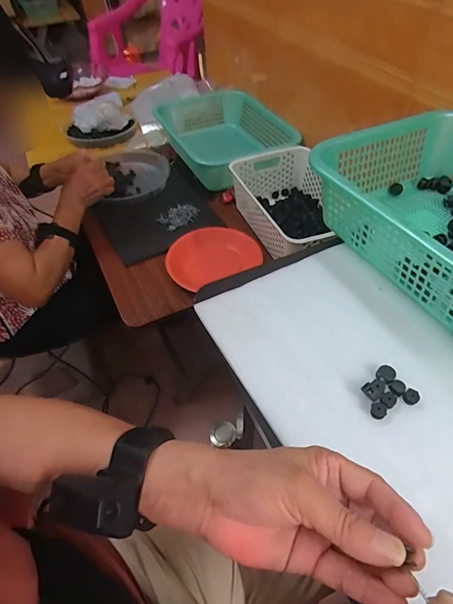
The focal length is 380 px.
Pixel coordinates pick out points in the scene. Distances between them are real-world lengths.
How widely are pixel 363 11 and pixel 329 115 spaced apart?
34.0 centimetres

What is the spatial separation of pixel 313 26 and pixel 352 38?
0.162 metres

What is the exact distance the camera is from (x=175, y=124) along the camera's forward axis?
118.0 cm

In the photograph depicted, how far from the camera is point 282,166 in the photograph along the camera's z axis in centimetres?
91.8

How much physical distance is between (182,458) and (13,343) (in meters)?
0.722

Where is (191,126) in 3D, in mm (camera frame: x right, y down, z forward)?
(-113, -561, 1199)

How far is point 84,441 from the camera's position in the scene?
0.305 meters

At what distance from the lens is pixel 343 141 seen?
1.657 feet

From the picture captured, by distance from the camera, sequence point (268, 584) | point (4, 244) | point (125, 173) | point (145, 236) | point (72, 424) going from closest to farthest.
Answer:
point (72, 424)
point (268, 584)
point (4, 244)
point (145, 236)
point (125, 173)

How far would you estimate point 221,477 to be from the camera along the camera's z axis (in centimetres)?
24.7

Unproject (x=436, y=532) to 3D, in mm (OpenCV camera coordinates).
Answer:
(162, 178, 290)

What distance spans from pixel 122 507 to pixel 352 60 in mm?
1583

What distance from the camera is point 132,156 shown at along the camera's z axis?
3.626ft

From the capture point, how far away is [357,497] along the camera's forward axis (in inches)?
9.65

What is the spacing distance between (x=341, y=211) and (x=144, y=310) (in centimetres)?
38.7

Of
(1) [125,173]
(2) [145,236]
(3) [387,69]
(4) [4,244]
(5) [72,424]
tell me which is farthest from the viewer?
(3) [387,69]

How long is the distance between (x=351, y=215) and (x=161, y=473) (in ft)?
1.198

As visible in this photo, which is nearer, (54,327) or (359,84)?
(54,327)

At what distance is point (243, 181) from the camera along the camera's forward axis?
0.900 meters

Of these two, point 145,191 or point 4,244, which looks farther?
point 145,191

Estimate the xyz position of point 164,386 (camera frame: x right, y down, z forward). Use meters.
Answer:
(-0.202, 0.274, 1.226)

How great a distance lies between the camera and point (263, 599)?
0.414m
